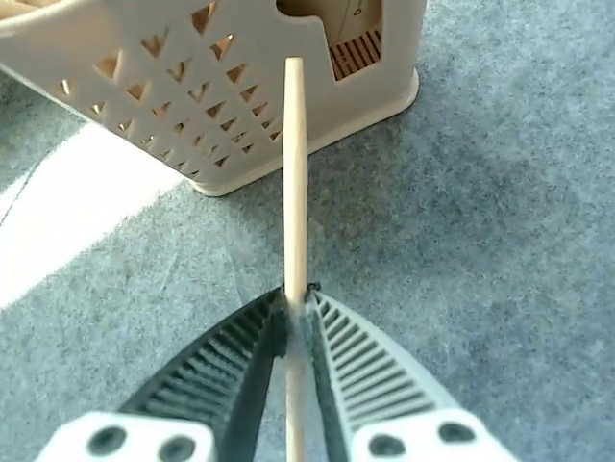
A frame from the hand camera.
Is the point at x=541, y=287 farther from the camera than the point at x=298, y=254, or is it the other way around? Answer: point at x=541, y=287
What is the distance between the point at x=298, y=254 and the single wooden chopstick near x=293, y=172, measured point to point in cm? Answer: 2.4
is the single wooden chopstick near x=293, y=172 closer than 8.2 centimetres to the camera
Yes or no? Answer: No.
Checking: how far is the point at x=412, y=20 from the point at x=56, y=89 in cm? Answer: 13.2
